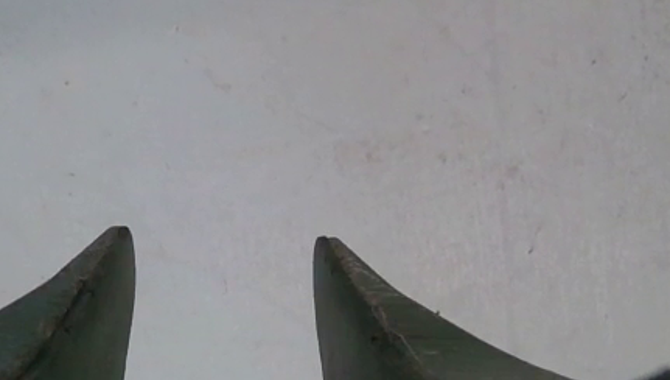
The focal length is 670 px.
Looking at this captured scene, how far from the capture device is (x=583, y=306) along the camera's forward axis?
0.32 m

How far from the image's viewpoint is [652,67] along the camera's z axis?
0.971ft

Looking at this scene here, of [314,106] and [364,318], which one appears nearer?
[364,318]

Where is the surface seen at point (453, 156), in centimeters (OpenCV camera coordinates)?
(4.8, -1.4, 29.0)

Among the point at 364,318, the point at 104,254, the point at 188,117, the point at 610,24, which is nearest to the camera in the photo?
the point at 364,318

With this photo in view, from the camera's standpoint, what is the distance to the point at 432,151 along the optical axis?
11.32 inches

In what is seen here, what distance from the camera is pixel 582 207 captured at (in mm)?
305

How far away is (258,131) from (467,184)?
9.1cm

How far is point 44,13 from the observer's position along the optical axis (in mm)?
247

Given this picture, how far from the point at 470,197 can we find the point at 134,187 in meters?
0.14

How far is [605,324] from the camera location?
1.048 feet

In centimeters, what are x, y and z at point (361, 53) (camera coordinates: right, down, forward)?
(1.0, -5.5, 27.3)

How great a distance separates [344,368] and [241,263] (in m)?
0.18

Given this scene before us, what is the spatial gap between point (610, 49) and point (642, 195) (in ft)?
0.21

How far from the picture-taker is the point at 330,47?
0.886 feet

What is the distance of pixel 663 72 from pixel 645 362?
0.13 m

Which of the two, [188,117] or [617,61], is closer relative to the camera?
[188,117]

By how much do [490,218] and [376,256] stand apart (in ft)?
0.17

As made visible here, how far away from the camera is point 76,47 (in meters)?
0.25

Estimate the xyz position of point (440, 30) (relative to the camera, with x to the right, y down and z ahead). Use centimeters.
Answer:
(4.1, -6.4, 27.7)

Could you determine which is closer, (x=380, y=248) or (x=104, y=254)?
(x=104, y=254)

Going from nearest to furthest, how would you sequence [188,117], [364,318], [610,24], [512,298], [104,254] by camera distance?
[364,318] < [104,254] < [188,117] < [610,24] < [512,298]

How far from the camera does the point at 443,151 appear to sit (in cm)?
28.8
